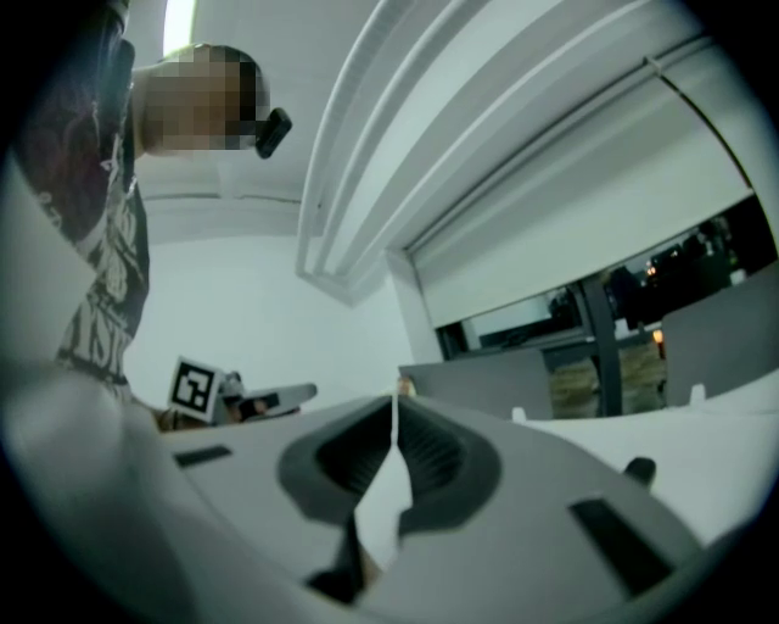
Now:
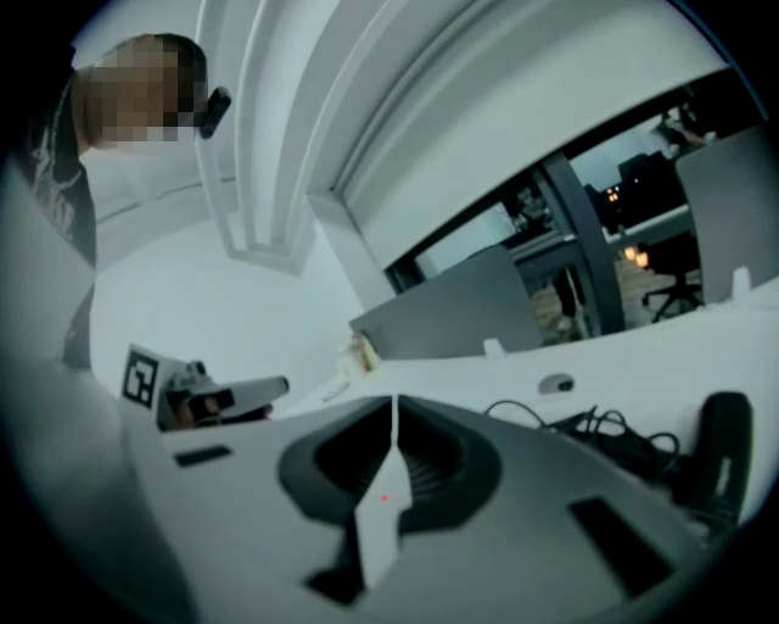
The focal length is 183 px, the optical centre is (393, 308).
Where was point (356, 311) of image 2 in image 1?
[406, 358]
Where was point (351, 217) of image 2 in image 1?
[416, 277]
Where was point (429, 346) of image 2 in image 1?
[468, 403]
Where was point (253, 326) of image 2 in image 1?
[302, 341]
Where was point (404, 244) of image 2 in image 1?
[457, 314]
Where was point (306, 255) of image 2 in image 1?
[366, 295]
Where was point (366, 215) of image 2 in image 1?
[430, 280]
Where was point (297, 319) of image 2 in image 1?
[341, 346]
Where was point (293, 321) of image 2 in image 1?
[338, 347]
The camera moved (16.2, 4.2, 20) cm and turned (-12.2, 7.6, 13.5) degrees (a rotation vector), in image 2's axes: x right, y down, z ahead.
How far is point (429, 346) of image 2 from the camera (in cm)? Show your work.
In image 1: (468, 403)
Lens distortion: too large to triangulate
Depth by eye ≈ 58.4 cm
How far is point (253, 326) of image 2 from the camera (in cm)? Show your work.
In image 1: (302, 341)
Lens distortion: too large to triangulate
Depth by eye ≈ 125.1 cm
